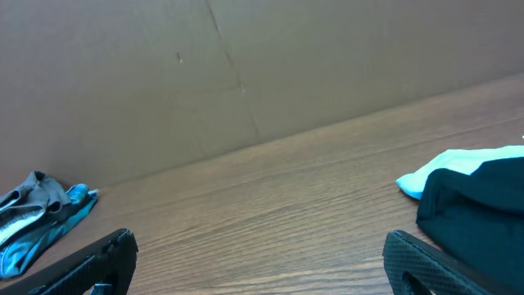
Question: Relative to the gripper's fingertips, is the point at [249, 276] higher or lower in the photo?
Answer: Lower.

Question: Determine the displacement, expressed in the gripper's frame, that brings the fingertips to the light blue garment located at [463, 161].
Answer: 27.8 centimeters to the right, then 9.7 centimeters down, then 25.2 centimeters forward.

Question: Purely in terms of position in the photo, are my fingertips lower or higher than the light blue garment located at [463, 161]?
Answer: Lower.

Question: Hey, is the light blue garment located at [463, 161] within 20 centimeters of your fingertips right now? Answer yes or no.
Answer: No.

